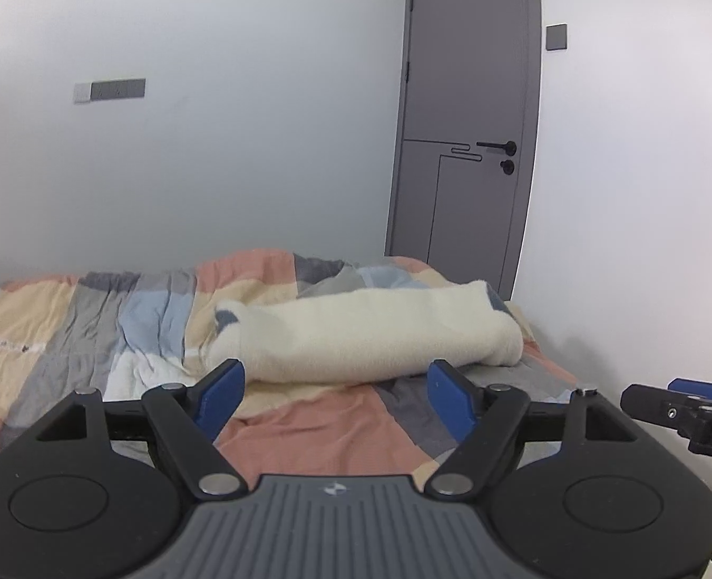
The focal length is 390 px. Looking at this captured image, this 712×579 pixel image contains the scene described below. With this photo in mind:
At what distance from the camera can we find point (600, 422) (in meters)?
0.081

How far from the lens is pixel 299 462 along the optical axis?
45.4cm

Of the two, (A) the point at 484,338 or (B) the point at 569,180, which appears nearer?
(A) the point at 484,338

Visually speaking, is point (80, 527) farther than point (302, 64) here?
No

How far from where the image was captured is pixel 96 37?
1191 mm

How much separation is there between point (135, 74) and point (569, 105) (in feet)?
5.779

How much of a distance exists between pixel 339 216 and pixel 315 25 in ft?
3.362

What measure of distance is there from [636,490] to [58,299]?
99.0 cm

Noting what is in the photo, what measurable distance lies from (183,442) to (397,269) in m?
0.990

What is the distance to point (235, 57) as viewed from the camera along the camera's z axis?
153.4 cm

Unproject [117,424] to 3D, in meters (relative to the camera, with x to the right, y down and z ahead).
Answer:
(-0.059, 0.035, 0.081)

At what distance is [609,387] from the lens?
0.971 metres

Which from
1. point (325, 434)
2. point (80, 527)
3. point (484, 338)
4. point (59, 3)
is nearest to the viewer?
point (80, 527)

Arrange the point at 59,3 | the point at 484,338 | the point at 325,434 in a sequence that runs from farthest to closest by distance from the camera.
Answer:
the point at 59,3 > the point at 484,338 > the point at 325,434

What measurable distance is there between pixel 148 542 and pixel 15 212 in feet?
6.779

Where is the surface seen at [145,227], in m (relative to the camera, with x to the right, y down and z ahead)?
(-0.993, -0.289, 1.650)

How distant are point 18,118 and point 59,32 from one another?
446mm

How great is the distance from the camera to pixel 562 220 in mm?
1140

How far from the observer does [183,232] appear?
68.58 inches

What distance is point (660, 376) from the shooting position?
0.800 m

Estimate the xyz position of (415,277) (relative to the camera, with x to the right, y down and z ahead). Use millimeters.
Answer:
(156, -31, 1028)

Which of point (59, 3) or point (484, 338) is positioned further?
point (59, 3)

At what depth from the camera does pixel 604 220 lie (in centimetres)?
97.6
